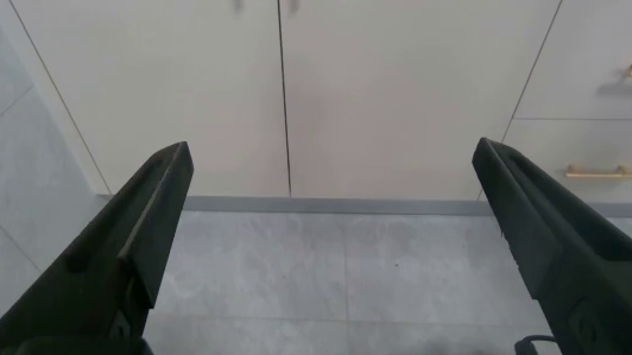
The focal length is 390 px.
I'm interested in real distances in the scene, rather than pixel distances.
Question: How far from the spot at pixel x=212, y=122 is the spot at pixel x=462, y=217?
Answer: Roughly 0.654 m.

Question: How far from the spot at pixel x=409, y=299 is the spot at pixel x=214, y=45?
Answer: Roughly 0.636 m.

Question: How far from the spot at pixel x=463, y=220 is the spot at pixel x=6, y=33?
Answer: Roughly 0.998 m.

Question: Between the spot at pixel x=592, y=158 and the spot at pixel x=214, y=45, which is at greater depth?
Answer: The spot at pixel x=592, y=158.

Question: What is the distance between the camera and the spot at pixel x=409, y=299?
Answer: Roughly 0.839 m.

